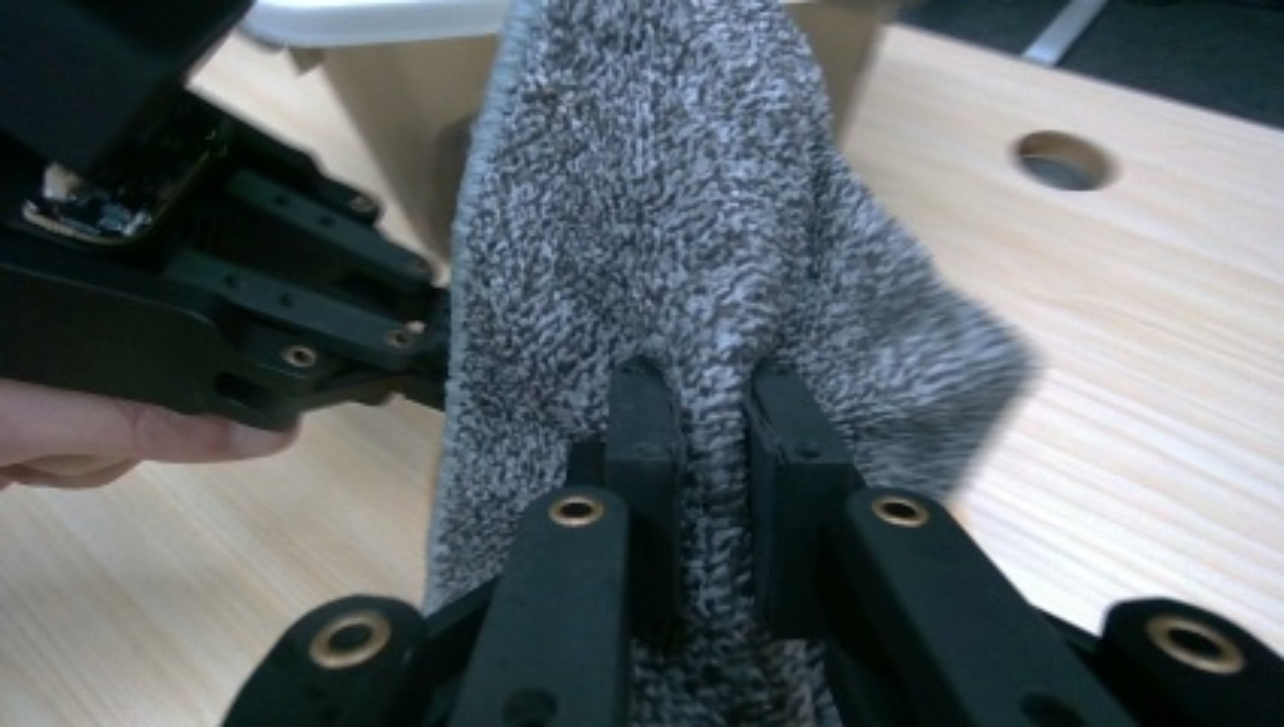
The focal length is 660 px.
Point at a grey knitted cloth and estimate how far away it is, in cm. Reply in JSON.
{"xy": [682, 198], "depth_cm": 10.5}
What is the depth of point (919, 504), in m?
0.072
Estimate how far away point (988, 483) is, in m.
0.240
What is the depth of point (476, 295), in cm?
10.2
